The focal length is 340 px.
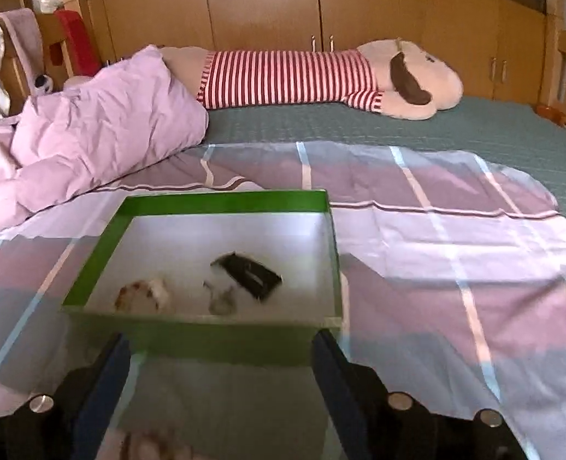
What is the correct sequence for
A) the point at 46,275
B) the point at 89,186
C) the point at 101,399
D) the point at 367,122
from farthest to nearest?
the point at 367,122 > the point at 89,186 > the point at 46,275 > the point at 101,399

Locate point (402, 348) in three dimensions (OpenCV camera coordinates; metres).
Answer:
(0.128, 0.118, 0.320)

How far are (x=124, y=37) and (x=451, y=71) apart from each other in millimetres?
1137

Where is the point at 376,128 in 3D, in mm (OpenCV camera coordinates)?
(240, -253, 799)

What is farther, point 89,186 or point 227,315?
point 89,186

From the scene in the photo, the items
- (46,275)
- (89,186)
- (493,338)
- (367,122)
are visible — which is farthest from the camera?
(367,122)

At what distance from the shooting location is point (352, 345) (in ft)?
1.076

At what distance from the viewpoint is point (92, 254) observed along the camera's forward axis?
1.113ft

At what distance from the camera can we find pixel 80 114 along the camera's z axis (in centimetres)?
58.1

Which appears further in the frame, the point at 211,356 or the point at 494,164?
the point at 494,164

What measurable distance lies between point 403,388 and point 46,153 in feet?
2.351

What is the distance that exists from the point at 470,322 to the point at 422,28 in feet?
3.697

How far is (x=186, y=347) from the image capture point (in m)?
0.297

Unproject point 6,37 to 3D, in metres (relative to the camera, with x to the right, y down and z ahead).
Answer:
(-0.677, -0.528, 0.538)

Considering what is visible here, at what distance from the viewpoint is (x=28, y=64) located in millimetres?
640

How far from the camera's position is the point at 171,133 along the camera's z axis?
0.651m

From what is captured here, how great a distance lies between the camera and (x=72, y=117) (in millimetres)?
572

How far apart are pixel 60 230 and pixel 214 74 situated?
2.100ft

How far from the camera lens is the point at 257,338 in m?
0.280

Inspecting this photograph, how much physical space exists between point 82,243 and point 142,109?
32.1 centimetres

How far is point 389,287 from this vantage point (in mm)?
367

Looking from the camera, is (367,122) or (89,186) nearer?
(89,186)

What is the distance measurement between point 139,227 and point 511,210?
0.632 meters
